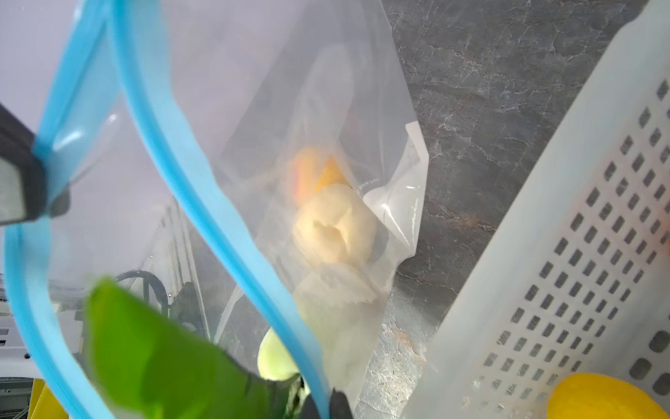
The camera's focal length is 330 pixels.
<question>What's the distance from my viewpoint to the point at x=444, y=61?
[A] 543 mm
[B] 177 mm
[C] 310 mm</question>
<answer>C</answer>
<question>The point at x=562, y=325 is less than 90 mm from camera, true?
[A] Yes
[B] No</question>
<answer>B</answer>
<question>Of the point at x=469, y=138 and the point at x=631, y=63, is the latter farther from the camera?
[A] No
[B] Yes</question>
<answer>A</answer>
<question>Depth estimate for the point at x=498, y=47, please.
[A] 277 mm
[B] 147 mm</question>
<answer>A</answer>
